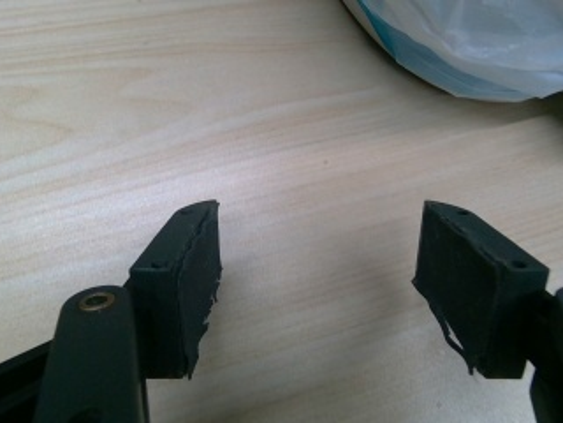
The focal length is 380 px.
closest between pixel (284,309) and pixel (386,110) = pixel (284,309)
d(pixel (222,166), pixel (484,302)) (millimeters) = 88
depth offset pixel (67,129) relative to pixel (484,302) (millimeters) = 61
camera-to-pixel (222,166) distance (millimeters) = 128
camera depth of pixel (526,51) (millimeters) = 107
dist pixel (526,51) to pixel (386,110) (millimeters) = 49
